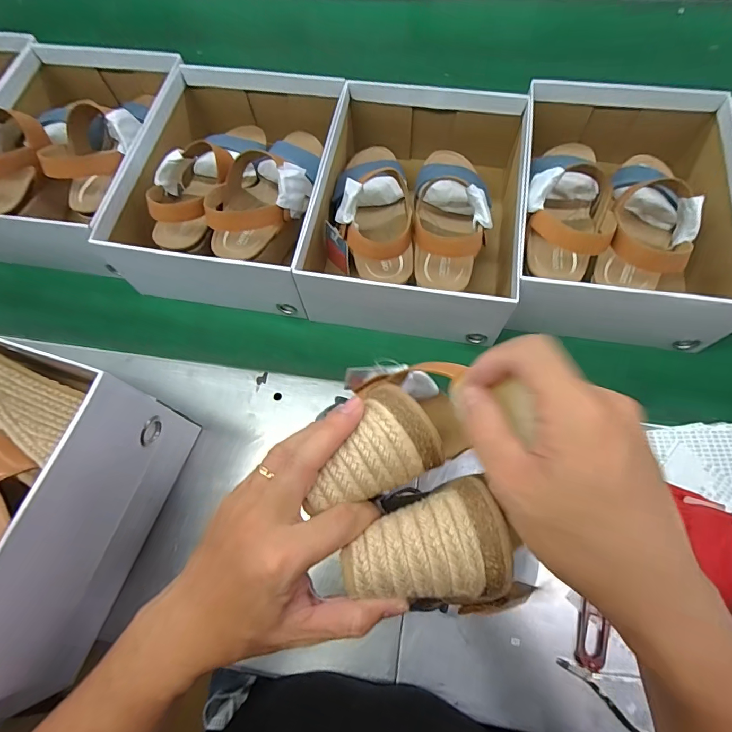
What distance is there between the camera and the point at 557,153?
55.7 centimetres

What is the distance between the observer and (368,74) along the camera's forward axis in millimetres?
935

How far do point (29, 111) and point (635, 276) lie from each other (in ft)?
2.774

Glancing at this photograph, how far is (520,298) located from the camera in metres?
0.422

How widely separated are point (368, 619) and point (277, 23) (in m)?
1.089

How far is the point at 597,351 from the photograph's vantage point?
0.517 metres

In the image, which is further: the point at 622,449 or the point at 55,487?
the point at 55,487

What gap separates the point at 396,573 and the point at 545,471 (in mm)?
92

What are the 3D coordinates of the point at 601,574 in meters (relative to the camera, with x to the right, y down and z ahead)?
(0.093, 0.082, 0.163)

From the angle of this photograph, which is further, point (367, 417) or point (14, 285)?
point (14, 285)

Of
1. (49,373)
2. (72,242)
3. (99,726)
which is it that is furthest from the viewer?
(72,242)

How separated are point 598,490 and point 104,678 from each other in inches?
10.42

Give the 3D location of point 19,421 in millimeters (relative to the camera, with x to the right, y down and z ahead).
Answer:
(-259, 42, 310)

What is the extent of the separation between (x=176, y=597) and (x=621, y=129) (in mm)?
710

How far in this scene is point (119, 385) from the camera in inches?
11.42

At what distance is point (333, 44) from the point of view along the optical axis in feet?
2.955

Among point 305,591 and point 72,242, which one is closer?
point 305,591

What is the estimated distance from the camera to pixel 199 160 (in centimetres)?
56.0

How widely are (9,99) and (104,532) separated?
2.066 ft

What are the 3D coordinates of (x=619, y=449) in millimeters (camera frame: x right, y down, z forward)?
(101, 33, 165)

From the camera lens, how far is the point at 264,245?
0.487 m

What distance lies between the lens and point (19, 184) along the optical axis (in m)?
0.521

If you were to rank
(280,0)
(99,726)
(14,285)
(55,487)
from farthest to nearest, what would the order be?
(280,0) > (14,285) > (55,487) > (99,726)
